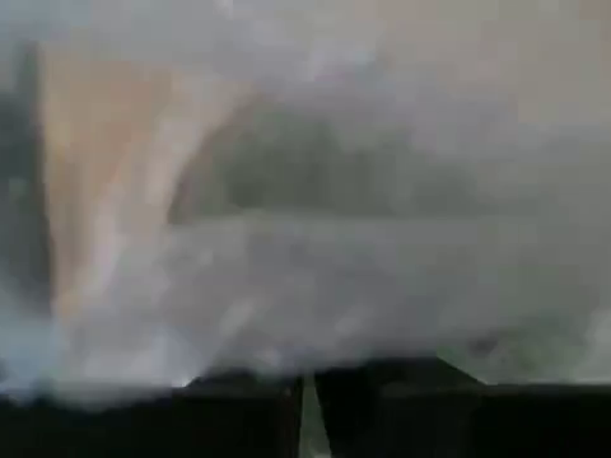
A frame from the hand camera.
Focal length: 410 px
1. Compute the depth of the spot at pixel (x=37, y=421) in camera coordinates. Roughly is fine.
~3 cm
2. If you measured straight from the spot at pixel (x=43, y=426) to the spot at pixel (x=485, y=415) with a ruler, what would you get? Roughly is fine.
~4 cm
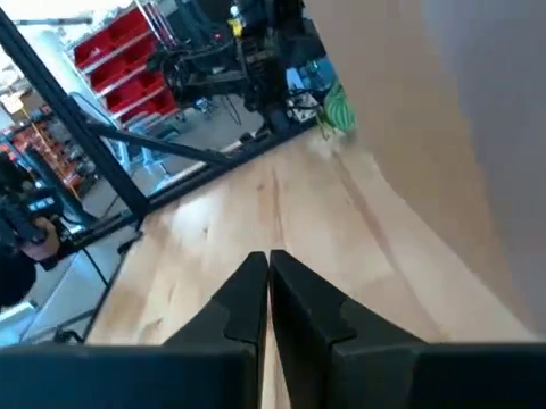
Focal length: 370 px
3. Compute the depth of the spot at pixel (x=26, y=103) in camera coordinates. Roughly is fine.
~432 cm
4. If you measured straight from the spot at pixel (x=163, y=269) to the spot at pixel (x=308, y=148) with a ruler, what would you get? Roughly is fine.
~32 cm
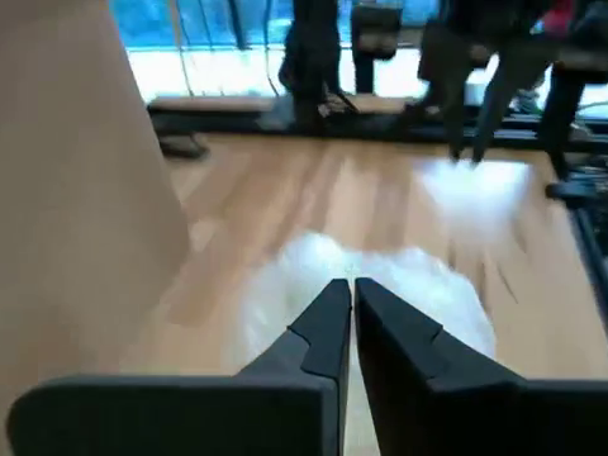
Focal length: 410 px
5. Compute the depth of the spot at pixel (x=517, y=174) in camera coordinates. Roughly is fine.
~58 cm
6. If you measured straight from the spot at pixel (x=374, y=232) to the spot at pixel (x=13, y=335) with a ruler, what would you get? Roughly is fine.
~38 cm
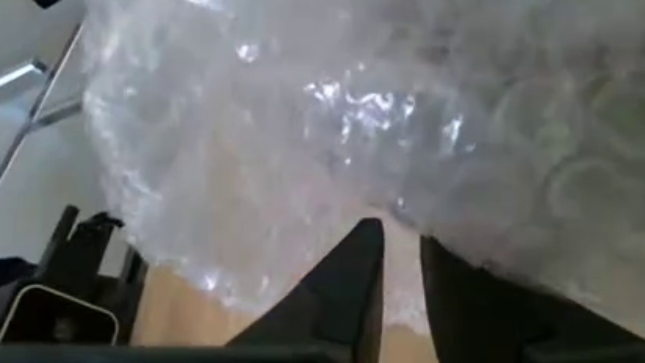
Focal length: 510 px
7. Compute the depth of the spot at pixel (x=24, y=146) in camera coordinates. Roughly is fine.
~205 cm
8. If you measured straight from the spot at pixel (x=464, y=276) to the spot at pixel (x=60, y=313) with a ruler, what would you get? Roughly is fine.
~18 cm
